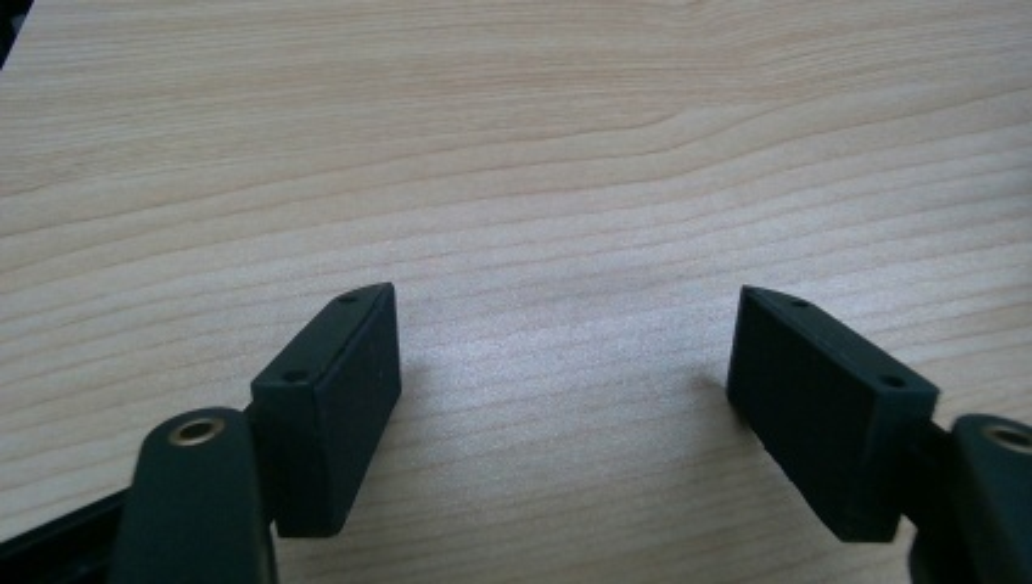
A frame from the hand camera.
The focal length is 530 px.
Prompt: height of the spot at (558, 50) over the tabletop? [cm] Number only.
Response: 0.0

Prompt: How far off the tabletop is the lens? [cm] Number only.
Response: 10.8

